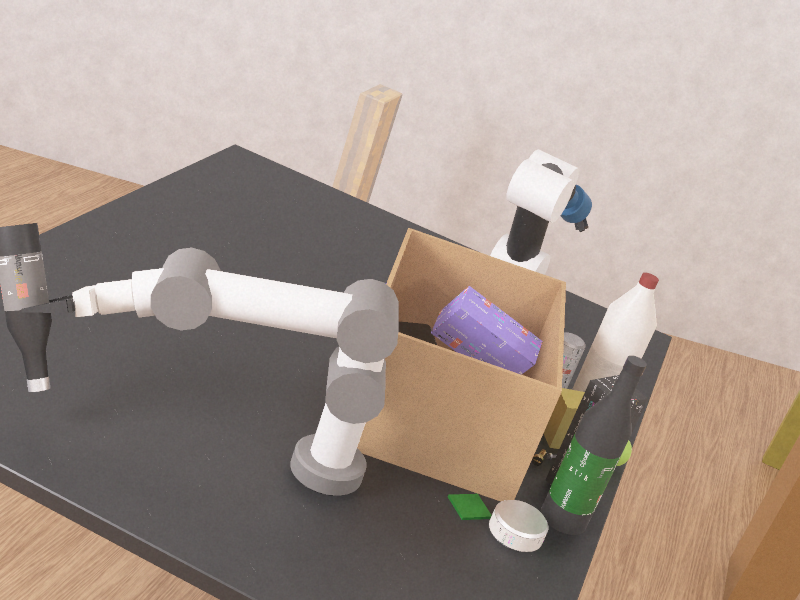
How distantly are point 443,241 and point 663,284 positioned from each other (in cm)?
282.6

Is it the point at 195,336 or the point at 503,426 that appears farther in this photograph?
the point at 195,336

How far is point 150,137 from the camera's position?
14.437 ft

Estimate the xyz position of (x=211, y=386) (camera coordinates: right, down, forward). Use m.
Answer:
(-0.301, 0.138, 1.800)

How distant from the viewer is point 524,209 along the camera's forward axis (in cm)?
219.2

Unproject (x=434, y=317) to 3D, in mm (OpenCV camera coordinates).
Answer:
(64, 32, 2084)

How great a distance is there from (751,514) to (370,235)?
6.299ft

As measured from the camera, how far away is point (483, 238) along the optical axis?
4574mm

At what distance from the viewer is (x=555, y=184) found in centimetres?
214.2

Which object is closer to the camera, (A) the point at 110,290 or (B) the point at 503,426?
(A) the point at 110,290

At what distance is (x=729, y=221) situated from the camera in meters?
4.52

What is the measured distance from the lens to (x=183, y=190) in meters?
2.40

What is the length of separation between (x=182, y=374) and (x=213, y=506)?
1.040ft

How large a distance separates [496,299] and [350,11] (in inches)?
94.21

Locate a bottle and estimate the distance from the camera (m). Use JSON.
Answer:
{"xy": [593, 455], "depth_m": 1.675}

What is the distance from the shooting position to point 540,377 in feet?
6.15

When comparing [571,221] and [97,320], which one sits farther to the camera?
[571,221]

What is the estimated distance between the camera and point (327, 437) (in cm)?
162.9

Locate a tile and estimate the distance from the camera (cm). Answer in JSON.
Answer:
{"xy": [469, 506], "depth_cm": 171.9}
